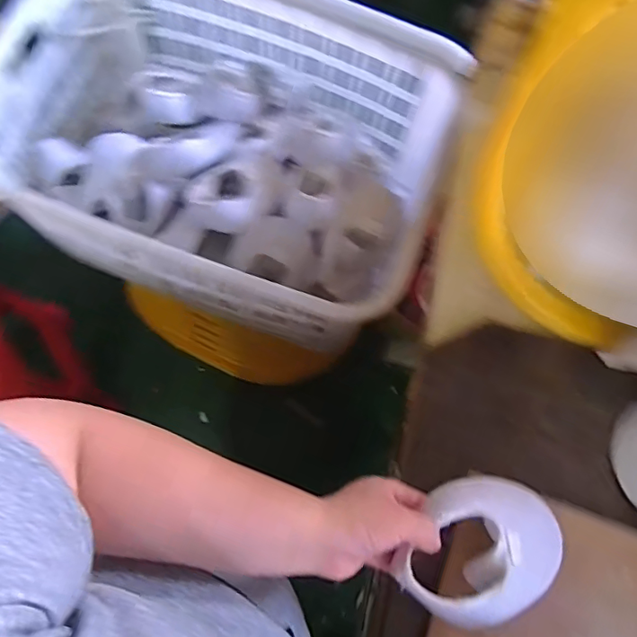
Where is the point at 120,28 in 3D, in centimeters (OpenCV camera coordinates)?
(-35.6, -52.1, 94.3)

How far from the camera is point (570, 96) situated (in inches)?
26.36

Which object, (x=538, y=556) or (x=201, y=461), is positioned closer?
(x=201, y=461)

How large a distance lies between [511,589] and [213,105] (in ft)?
2.651

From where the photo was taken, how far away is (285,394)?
1.416m

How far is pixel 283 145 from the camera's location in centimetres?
87.0

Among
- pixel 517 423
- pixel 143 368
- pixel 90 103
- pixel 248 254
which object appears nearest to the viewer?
pixel 517 423

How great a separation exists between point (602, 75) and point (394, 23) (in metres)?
0.313

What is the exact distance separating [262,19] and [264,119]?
15.4cm

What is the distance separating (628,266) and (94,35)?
90.4 centimetres

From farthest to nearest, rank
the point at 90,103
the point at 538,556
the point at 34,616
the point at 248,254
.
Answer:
1. the point at 90,103
2. the point at 248,254
3. the point at 538,556
4. the point at 34,616

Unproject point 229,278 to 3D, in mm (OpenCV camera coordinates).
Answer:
(-121, -53, 703)

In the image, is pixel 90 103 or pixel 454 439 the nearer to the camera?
pixel 454 439

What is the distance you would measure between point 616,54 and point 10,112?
0.822 metres

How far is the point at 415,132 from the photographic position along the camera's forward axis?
2.968ft

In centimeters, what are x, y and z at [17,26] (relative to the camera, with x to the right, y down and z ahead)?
(-43.0, -41.6, 74.4)

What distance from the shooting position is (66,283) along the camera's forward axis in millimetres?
1368

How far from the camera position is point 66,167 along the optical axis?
2.778ft

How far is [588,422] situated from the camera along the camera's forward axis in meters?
0.533

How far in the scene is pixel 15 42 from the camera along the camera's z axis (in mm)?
752

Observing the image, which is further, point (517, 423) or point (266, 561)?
point (517, 423)

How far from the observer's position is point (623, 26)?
607mm

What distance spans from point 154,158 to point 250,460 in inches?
33.81
